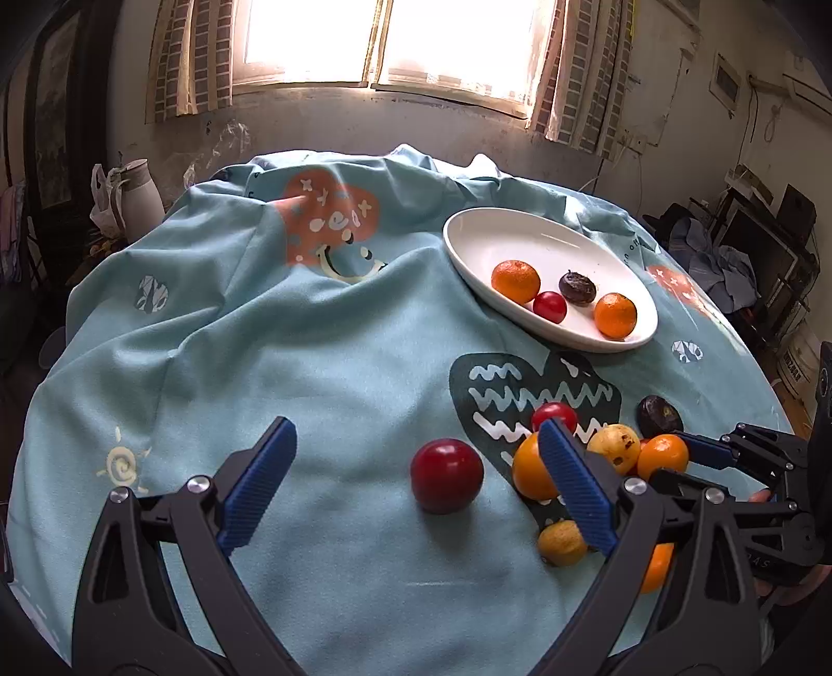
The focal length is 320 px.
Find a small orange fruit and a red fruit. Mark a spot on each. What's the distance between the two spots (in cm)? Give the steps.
Small orange fruit: pixel (515, 280), depth: about 26.1 cm
Red fruit: pixel (446, 470), depth: about 14.0 cm
Offset in the image plane: about 12.9 cm
Depth offset = 26.1 - 14.0 = 12.1 cm
Total distance = sqrt(offset in the image plane^2 + depth offset^2) = sqrt(12.9^2 + 12.1^2) = 17.7 cm
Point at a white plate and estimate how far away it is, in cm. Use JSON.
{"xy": [481, 238], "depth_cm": 36.5}
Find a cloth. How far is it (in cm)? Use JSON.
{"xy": [229, 320], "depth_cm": 19.1}
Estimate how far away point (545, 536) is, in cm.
13.4
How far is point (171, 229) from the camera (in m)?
0.247
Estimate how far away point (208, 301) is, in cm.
20.3
